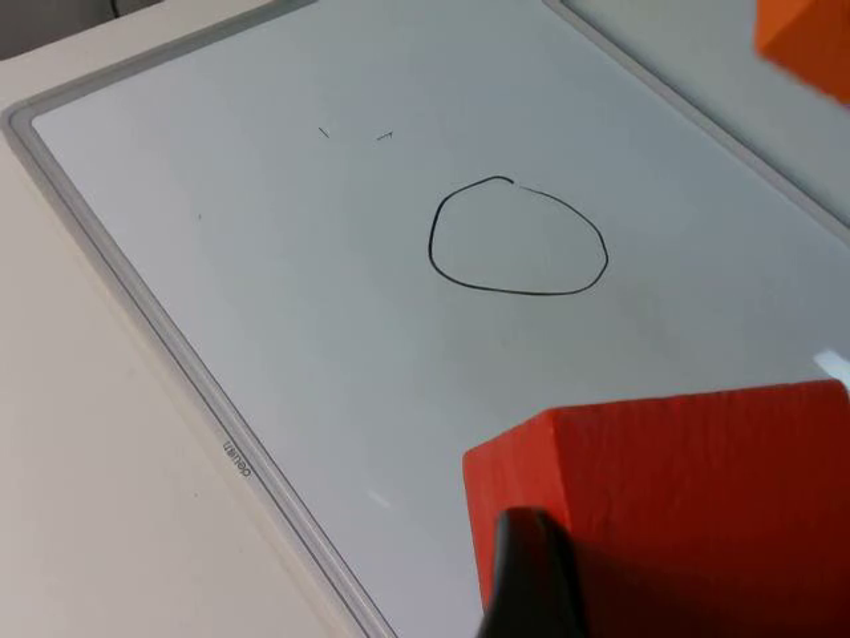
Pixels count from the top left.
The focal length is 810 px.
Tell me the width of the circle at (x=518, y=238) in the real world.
106 mm
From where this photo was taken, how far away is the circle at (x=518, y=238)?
493 mm
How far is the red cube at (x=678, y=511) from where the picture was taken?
114 mm
